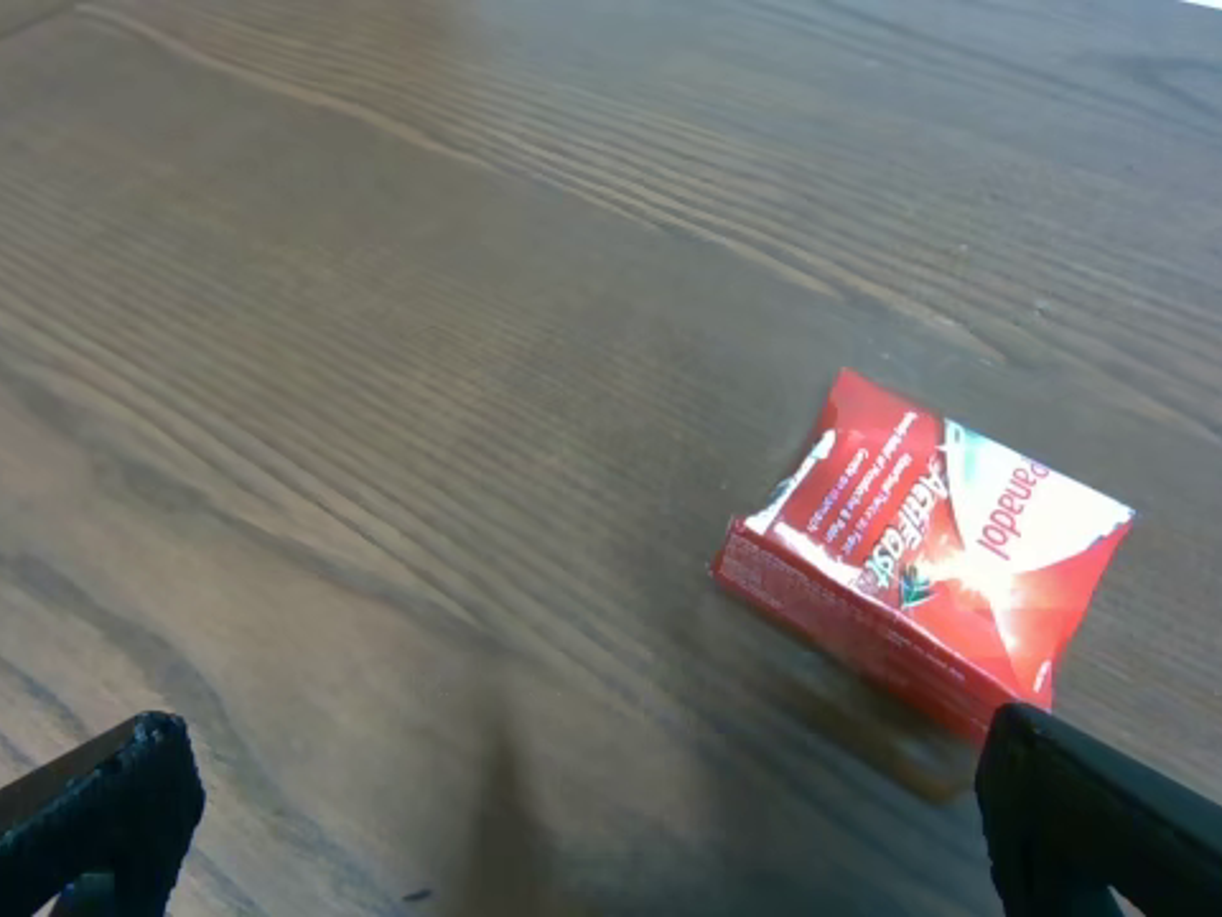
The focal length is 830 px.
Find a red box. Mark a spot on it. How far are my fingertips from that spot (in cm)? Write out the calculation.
Where the fingertips would meet: pixel (559, 751), depth ≈ 9.5 cm
Red box: pixel (922, 551), depth ≈ 20.3 cm
Forward = object depth - fingertip depth = 20.3 - 9.5 = 10.8 cm
Right of the fingertips ≈ 8.8 cm
Down from the fingertips ≈ -1.1 cm
Straight-line distance = sqrt(forward^2 + right^2 + down^2) = sqrt(10.8^2 + 8.8^2 + (-1.1)^2) = 14.0 cm
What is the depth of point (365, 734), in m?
0.209
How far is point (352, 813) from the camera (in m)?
0.198
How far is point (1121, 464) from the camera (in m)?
0.262
